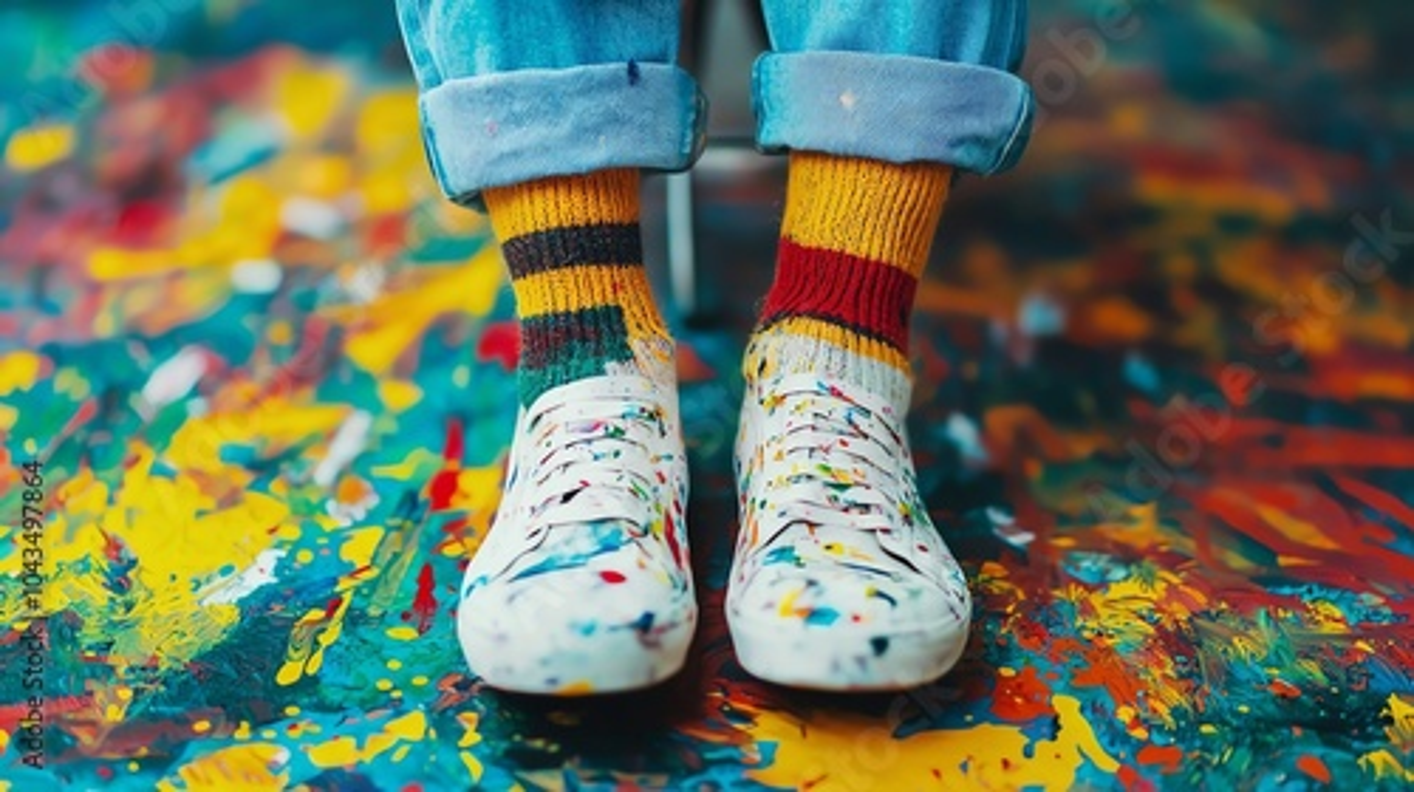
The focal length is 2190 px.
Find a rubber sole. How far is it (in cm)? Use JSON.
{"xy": [844, 654], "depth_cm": 95.8}
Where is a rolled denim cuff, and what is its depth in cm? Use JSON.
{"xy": [558, 125], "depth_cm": 104.1}
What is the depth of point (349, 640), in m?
1.063
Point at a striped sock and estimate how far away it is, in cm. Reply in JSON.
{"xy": [849, 272], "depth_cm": 109.0}
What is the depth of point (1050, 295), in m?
1.415
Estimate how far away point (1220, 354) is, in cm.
133.9
